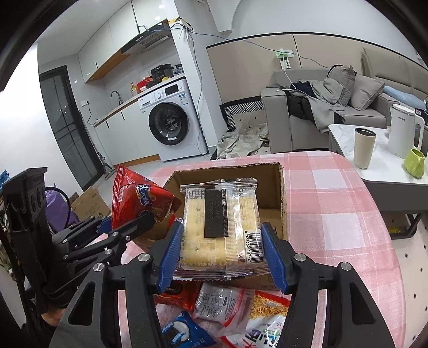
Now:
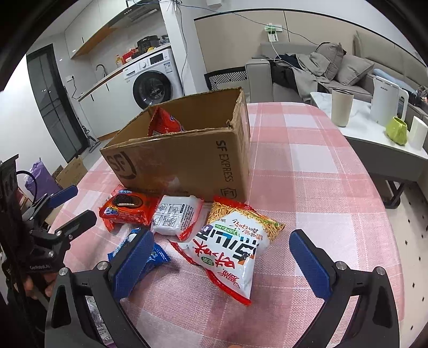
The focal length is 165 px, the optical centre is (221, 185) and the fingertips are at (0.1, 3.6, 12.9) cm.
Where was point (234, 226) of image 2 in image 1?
[277, 328]
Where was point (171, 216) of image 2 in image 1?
[215, 307]
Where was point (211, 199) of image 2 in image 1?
[251, 287]
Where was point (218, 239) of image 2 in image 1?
[265, 341]
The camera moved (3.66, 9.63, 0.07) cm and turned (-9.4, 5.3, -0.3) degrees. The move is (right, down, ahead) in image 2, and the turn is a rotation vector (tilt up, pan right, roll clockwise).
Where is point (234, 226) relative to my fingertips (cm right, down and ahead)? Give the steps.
Same point in image 1: (277, 328)
Lens distortion: too large to triangulate
Depth by eye ~ 14.7 cm
Right of the camera ~ 1.1 cm
Down from the camera ~ 3.8 cm
From the fingertips = (right, down, depth) - fingertips = (1.1, 3.8, 14.7) - (0.1, 3.6, 12.9) = (1.0, 0.2, 1.8) cm
Between the fingers? no
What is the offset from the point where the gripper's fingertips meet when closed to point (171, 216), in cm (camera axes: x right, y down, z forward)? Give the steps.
Same point in image 1: (215, 307)
Lens distortion: too large to triangulate
Depth by eye ~ 20.4 cm
Right of the camera ~ -6.5 cm
Down from the camera ~ 4.0 cm
From the fingertips = (right, down, depth) - fingertips = (-6.5, 4.0, 20.4) - (0.1, 3.6, 12.9) = (-6.6, 0.4, 7.5) cm
Between the fingers? no
